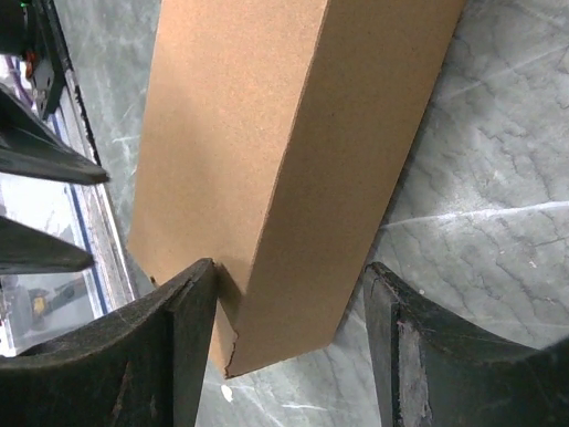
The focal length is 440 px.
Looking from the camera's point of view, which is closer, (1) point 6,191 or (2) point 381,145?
(2) point 381,145

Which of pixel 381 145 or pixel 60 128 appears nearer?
pixel 381 145

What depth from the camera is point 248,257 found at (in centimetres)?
13.5

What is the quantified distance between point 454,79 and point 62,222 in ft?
1.419

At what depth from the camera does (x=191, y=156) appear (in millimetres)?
156

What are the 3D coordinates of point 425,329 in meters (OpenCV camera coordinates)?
(0.027, 0.022, 0.083)

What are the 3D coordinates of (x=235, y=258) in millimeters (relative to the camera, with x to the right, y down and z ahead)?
(-15, 14, 139)

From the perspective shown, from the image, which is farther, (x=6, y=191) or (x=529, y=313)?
(x=6, y=191)

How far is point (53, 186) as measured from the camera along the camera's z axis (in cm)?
48.0

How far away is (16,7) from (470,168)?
0.485m

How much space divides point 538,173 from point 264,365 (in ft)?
0.369

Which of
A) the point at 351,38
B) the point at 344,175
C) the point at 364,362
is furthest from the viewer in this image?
the point at 364,362

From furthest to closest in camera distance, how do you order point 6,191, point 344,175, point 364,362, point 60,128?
point 6,191, point 60,128, point 364,362, point 344,175

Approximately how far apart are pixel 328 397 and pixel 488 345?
0.133 metres

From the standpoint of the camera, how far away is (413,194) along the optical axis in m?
0.151

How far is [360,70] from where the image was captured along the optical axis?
0.118m

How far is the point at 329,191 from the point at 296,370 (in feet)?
0.351

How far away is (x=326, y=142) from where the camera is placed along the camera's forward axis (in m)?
0.124

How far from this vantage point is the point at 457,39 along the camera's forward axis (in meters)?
0.135

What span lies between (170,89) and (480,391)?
14.8 cm

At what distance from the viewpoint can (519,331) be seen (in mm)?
127

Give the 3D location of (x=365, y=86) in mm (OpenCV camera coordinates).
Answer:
(23, -36, 121)

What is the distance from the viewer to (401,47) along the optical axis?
122 millimetres
